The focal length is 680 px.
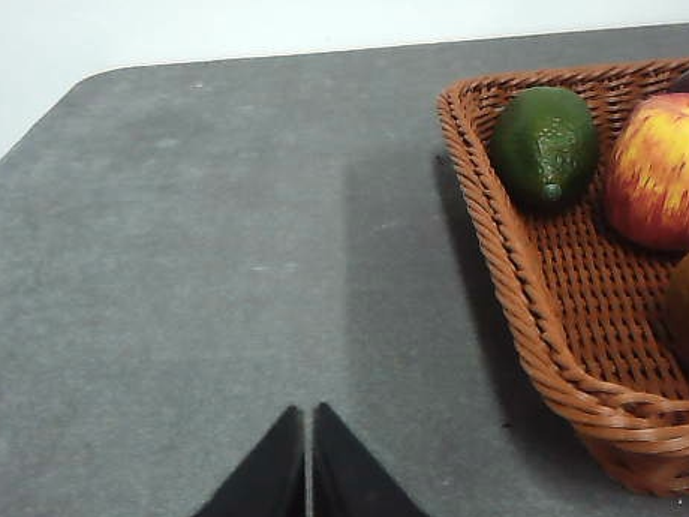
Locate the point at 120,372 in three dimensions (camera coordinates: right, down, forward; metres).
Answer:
(-0.103, 0.052, 0.308)

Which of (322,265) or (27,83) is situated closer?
(322,265)

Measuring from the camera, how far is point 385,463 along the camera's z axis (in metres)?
0.258

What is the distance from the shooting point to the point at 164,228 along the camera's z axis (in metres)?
0.419

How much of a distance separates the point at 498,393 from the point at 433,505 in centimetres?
6.3

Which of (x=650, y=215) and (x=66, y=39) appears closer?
(x=650, y=215)

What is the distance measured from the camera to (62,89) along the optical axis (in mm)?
721

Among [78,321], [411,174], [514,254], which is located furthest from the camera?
[411,174]

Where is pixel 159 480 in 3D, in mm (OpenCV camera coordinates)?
(-70, 84, 255)

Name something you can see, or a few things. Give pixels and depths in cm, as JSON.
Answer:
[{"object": "wicker basket", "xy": [596, 334], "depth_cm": 29.7}, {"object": "avocado", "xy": [545, 146], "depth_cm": 35.4}]

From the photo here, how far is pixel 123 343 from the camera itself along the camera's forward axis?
325 mm

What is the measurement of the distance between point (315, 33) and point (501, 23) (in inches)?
7.43

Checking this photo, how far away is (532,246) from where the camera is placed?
352 mm

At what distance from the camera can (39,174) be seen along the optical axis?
0.497 m

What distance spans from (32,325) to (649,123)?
31.2cm

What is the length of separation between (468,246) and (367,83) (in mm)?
292

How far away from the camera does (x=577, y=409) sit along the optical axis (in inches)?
7.90

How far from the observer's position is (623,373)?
0.907ft
